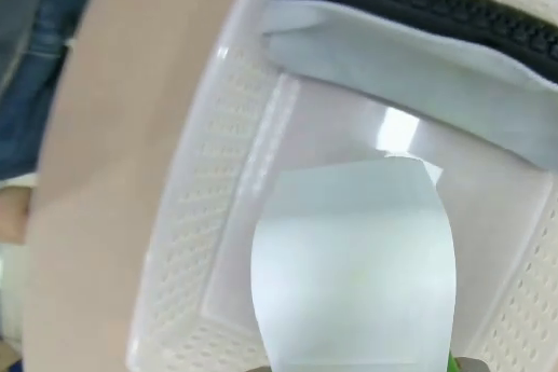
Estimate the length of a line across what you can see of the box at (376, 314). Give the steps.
True span: about 4.7 cm
Edges: (258, 325), (455, 307)
Span in pixels = sqrt((455 - 258)^2 + (325 - 307)^2) = 198 px
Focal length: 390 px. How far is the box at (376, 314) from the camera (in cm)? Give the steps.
Depth = focal length * true span / span in pixels = 390 * 4.7 / 198 = 9.3 cm
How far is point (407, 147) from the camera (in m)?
0.234
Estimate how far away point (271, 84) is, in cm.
22.7
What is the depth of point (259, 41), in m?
0.188
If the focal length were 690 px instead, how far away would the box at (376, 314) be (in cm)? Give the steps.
Depth = focal length * true span / span in pixels = 690 * 4.7 / 198 = 16.4 cm
